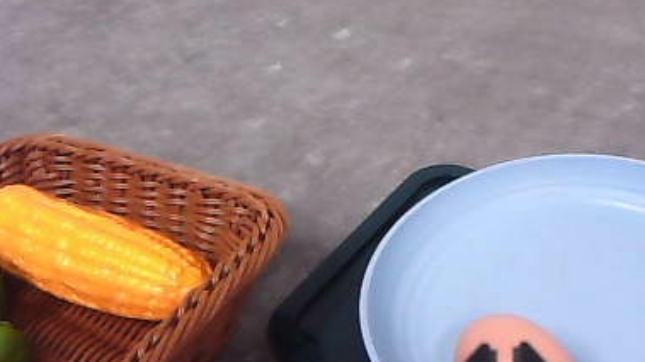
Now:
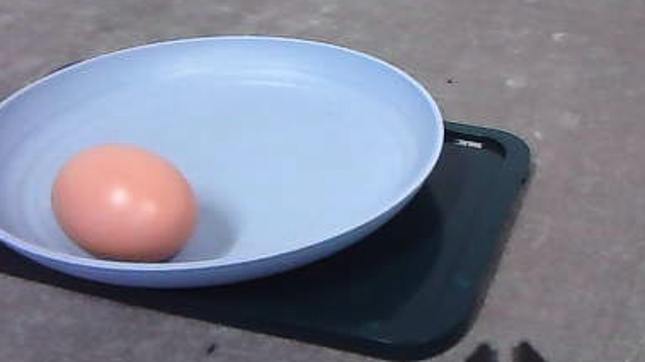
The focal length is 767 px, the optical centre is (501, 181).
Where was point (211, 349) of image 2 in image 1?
out of view
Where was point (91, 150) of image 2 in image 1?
[481, 324]
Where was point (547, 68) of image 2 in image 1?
out of view
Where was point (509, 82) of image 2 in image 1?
out of view
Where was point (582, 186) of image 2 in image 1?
out of view
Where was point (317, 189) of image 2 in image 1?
out of view
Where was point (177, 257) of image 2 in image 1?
out of view
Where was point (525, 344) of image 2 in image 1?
on the gripper
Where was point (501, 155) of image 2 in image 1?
out of view
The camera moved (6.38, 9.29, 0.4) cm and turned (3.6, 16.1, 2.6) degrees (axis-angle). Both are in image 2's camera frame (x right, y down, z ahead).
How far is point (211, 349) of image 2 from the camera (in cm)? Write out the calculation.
In image 1: out of view, so can't triangulate
Depth ≈ 27.9 cm
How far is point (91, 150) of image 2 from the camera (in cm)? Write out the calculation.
In image 1: (481, 324)
Lens distortion: small
Corrected for the turn = (481, 324) rotated by (-3.6, -16.1, -2.6) degrees = (264, 389)
Disparity in y = 389 - 150 = 239 px
Pixels from centre = 389 - 181 = 208 px
Depth = (focal length · move down - pixels from centre · move ahead) / disparity = (767 · 9.29 - 208 · 0.4) / 239 = (7125.43 - 83.2) / 239 = 7042.23 / 239 = 29.5 cm
